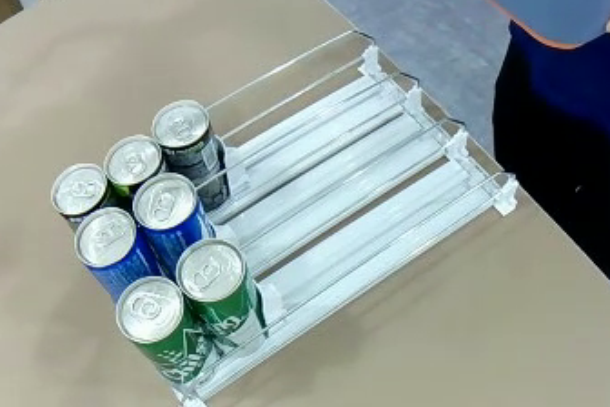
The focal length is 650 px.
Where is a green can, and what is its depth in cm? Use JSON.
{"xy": [151, 315], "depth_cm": 45.2}
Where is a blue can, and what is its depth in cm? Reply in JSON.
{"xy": [111, 248], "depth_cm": 47.3}
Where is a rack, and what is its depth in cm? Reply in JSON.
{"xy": [349, 171], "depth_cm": 66.0}
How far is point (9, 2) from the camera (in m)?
1.680
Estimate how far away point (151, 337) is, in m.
0.446
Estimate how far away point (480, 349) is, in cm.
58.9
